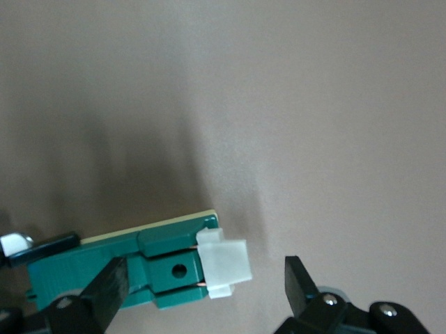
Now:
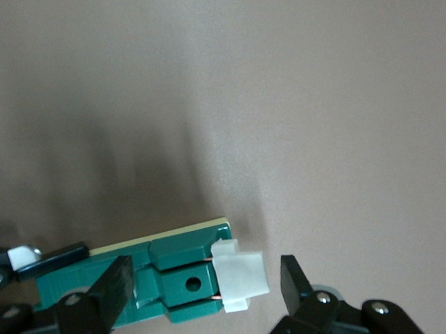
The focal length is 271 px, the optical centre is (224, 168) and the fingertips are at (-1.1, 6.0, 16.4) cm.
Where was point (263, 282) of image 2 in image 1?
[246, 269]
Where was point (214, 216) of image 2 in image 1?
[203, 208]
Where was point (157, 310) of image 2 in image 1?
[145, 297]
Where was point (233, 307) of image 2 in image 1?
[217, 293]
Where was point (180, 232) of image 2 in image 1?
[168, 222]
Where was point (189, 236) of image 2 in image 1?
[177, 226]
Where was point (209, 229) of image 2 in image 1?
[197, 219]
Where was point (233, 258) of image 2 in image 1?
[218, 246]
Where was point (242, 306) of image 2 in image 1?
[225, 292]
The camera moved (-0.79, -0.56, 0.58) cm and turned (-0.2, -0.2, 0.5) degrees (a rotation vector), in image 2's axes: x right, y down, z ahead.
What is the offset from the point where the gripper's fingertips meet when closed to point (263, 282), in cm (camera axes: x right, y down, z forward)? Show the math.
Same point in image 1: (246, 269)
Lens distortion: small
With the camera's turn undone = (246, 269) rotated by (0.2, 0.2, -0.5) degrees = (248, 268)
Shift in x = 248 − 263 = -15 px
Pixels from centre = 248 − 224 = 24 px
Depth = (focal length × move right − pixels from centre × move ahead) ÷ shift = (271 × (-0.79) − 24 × 0.58) ÷ (-15) = (-214.09 − 13.92) ÷ (-15) = -228.01 ÷ (-15) = 15.2 cm
Right of the camera = (x − centre x) × depth ÷ focal length = (263 − 224) × 15.2 ÷ 271 = 2.2 cm
Down from the camera = (y − centre y) × depth ÷ focal length = (282 − 168) × 15.2 ÷ 271 = 6.4 cm
From the fingertips = (right, down, depth) − fingertips = (2.2, 6.4, 15.2) − (-1.1, 6.0, 16.4) = (3.3, 0.4, -1.2) cm
If I closed now, would that point be between the fingertips? maybe
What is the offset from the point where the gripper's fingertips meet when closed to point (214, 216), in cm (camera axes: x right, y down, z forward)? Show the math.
Same point in image 1: (203, 208)
Lens distortion: small
With the camera's turn undone = (203, 208) rotated by (0.2, 0.2, -0.5) degrees = (204, 207)
Shift in x = 204 − 214 = -10 px
Pixels from centre = 204 − 224 = -20 px
Depth = (focal length × move right − pixels from centre × move ahead) ÷ shift = (271 × (-0.79) − (-20) × 0.58) ÷ (-10) = (-214.09 − (-11.6)) ÷ (-10) = -202.49 ÷ (-10) = 20.2 cm
Right of the camera = (x − centre x) × depth ÷ focal length = (214 − 224) × 20.2 ÷ 271 = -0.7 cm
Down from the camera = (y − centre y) × depth ÷ focal length = (216 − 168) × 20.2 ÷ 271 = 3.6 cm
From the fingertips = (right, down, depth) − fingertips = (-0.7, 3.6, 20.2) − (-1.1, 6.0, 16.4) = (0.4, -2.4, 3.8) cm
If I closed now, would that point be between the fingertips? no
